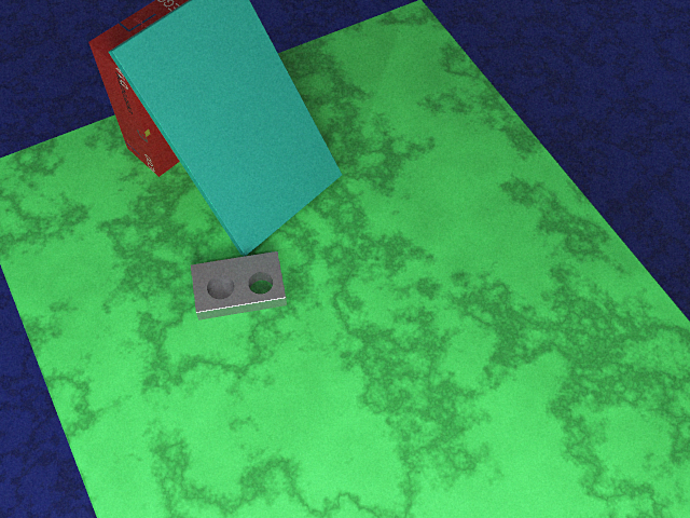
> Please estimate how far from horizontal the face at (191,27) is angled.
50°
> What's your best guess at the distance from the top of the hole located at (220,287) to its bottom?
1.4cm
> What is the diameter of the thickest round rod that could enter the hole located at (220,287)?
2.4cm
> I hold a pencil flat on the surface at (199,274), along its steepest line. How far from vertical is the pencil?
90°
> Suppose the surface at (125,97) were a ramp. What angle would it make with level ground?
90°
